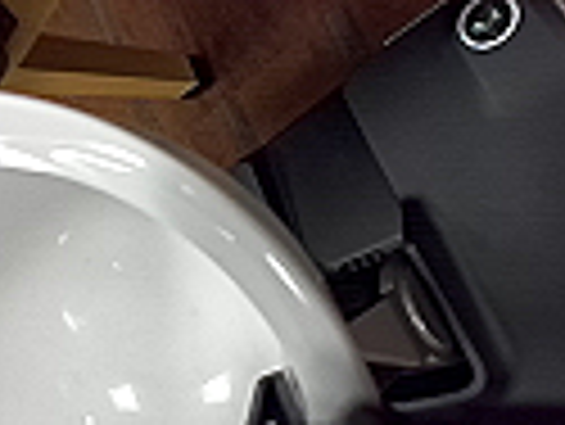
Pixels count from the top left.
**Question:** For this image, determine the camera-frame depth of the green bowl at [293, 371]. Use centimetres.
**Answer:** I don't see a green bowl.

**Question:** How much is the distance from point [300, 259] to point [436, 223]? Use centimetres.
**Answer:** Approx. 41.9 centimeters

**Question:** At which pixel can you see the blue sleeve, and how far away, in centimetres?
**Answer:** This photo doesn't show any blue sleeve.

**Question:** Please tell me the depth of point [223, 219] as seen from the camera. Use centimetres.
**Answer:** Approx. 10.1 centimeters

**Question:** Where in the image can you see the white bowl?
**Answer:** [70, 282]

